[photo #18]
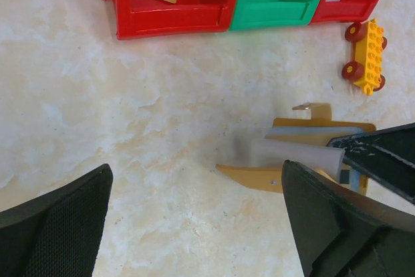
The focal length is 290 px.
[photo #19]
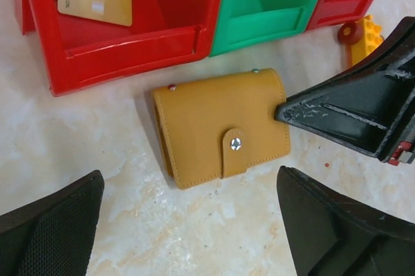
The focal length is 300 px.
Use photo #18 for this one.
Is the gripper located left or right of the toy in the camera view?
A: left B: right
A: left
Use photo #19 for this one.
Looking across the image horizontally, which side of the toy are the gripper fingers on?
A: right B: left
B: left
